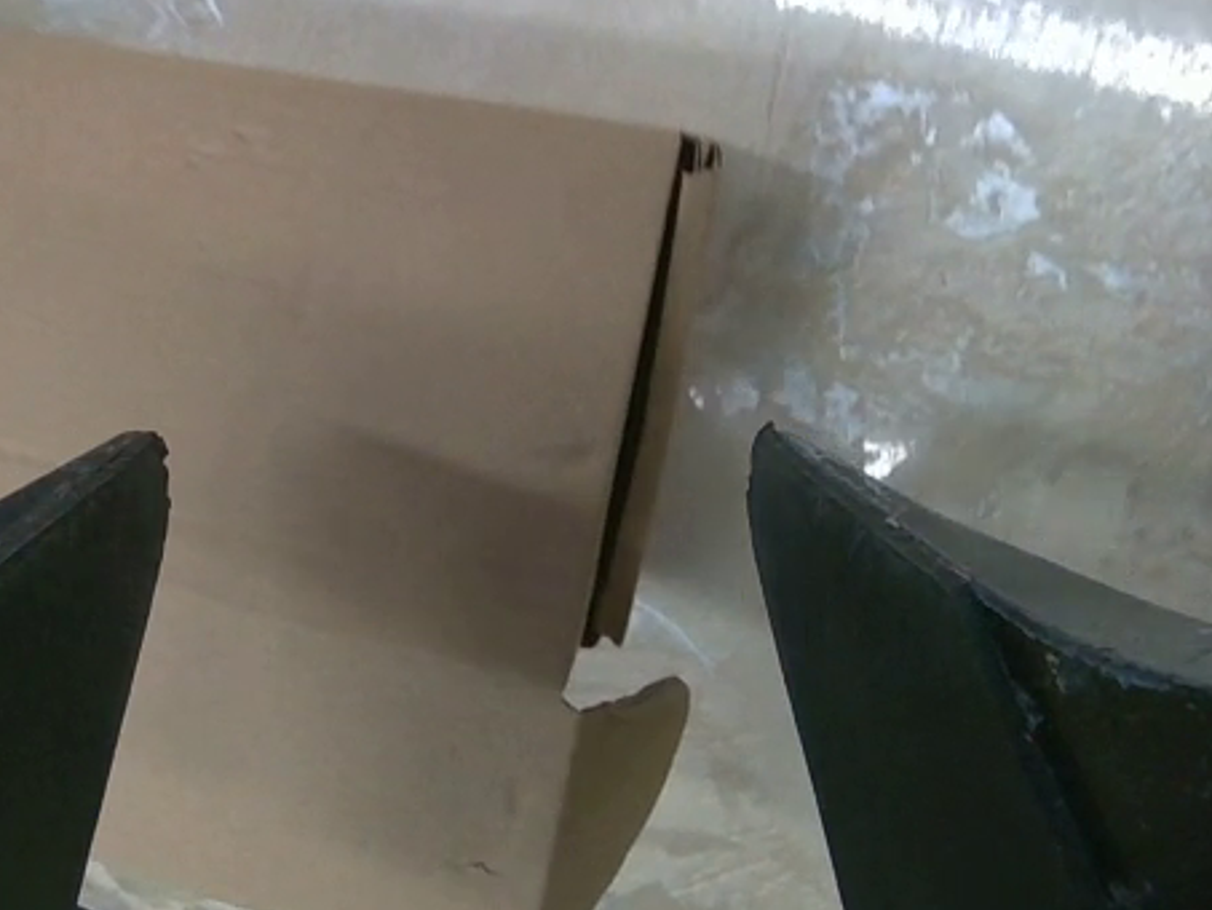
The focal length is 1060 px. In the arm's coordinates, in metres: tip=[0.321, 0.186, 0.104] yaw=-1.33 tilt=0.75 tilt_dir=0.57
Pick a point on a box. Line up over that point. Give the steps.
Box: at (391, 317)
Where the gripper would land: (494, 409)
Error right in the image ≈ -0.018 m
Error up in the image ≈ 0.014 m
Image right, in the arm's axes = (cos(yaw), sin(yaw)) = (cos(-1.33), sin(-1.33)) = (0.238, -0.971)
Image up, in the arm's axes = (-sin(yaw), cos(yaw)) = (0.971, 0.238)
Move = error right × image right + error up × image up = -0.018 × (0.238, -0.971) + 0.014 × (0.971, 0.238) = (0.009, 0.021) m
Target = tip + move = (0.321, 0.186) + (0.009, 0.021) = (0.330, 0.207) m
Distance to move = √(0.009² + 0.021²) = 0.023 m
Lined up already (within 0.02 m)? 0.023 ≥ 0.02, so no
